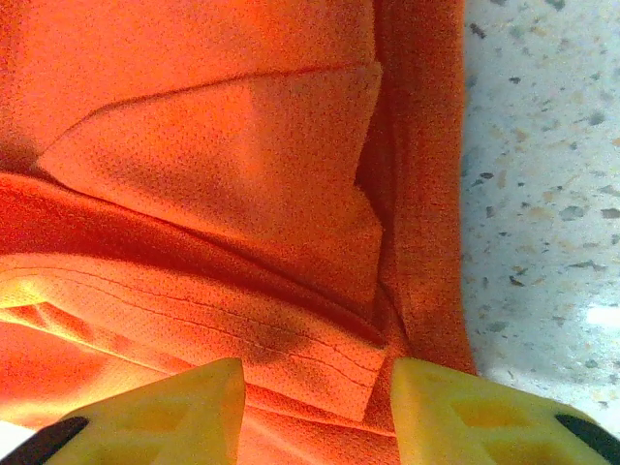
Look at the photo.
1. Point (124,364) is how far from the camera? (in centimetres) Return JSON.
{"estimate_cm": 14.4}
2. Estimate depth: point (128,370). (in centimetres) Return JSON.
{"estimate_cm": 14.4}
3. How far is point (573,222) from where the picture was taken? (in centimetres) Return JSON.
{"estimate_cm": 7.5}
4. What is the depth value of point (551,186)? (in centimetres) Return JSON.
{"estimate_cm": 7.4}
5. Let me know the depth of point (222,121). (in centimetres) Return JSON.
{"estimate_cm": 8.7}
6. Point (532,357) — depth? (in centimetres) Return JSON.
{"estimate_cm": 8.9}
7. Could you check if point (254,68) is closer to the camera than 4.8 centimeters? Return JSON.
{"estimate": false}
